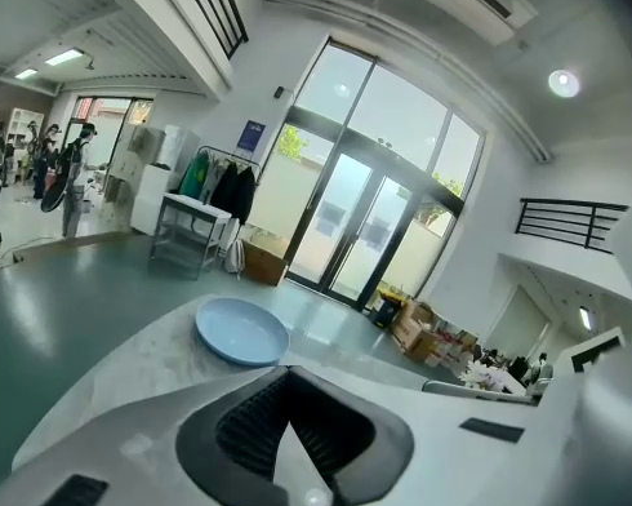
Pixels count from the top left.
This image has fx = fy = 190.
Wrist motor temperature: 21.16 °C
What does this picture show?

A wide-angle view of a bright, high-ceilinged indoor space with a gripper in the foreground, a blue plate on a white table, tall glass doors, a clothes rack and some cardboard boxes.

If I'm looking through this camera, how far away is the point at 428,194?

3.14 m.

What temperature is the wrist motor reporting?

21.16 °C

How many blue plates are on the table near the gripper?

Just one

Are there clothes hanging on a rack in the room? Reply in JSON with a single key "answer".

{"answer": "yes"}

Where along the depth axis is the plate at 241,329, counting from the camera?

0.45 m.

